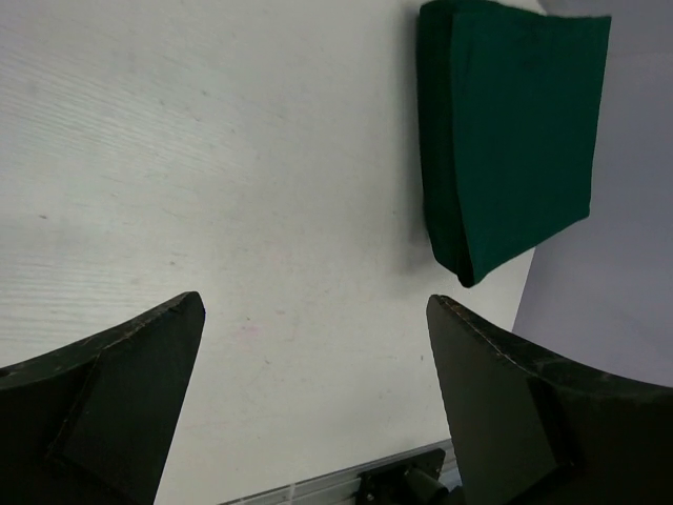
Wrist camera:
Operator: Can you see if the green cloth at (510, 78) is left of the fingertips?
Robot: no
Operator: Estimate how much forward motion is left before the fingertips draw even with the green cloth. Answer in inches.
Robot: 14.8
